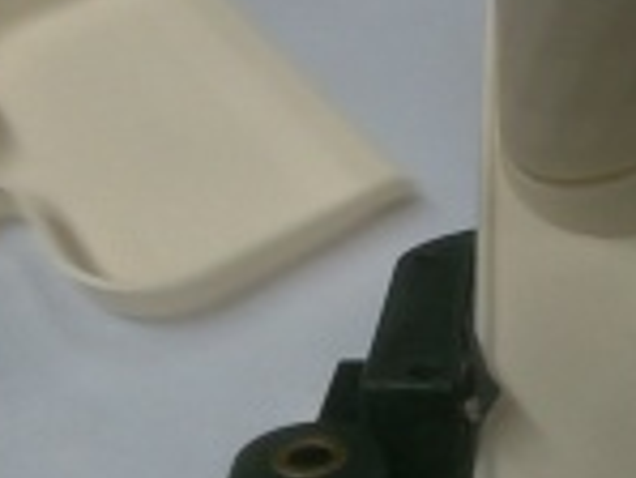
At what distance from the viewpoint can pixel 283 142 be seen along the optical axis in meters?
0.33

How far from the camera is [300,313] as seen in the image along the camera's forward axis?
10.90 inches

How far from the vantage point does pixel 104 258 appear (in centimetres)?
30.2

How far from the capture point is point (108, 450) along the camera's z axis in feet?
0.84

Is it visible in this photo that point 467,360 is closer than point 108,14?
Yes

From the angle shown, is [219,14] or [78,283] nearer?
[78,283]

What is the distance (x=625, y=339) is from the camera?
0.266 ft

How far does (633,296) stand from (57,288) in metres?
0.24

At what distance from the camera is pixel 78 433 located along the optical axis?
0.26 meters

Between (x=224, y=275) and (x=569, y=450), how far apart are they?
0.21 metres

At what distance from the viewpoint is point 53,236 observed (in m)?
0.29

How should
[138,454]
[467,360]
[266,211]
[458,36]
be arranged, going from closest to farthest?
[467,360] < [138,454] < [266,211] < [458,36]

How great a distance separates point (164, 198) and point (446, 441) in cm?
24.8

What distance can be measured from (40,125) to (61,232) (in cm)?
5.8

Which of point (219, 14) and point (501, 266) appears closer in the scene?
point (501, 266)

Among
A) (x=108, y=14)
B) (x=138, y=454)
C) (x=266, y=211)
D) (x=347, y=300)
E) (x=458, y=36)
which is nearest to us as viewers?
(x=138, y=454)

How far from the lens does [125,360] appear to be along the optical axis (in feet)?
0.91

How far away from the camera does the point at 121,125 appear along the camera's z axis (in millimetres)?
342

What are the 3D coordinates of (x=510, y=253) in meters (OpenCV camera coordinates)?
(0.019, 0.001, 0.089)

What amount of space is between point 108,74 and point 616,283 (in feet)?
0.99

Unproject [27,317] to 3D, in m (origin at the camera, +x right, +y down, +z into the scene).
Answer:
(-0.083, 0.023, 0.292)

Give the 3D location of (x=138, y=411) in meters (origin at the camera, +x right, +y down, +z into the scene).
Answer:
(-0.047, 0.047, 0.264)

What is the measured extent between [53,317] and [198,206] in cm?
5.5
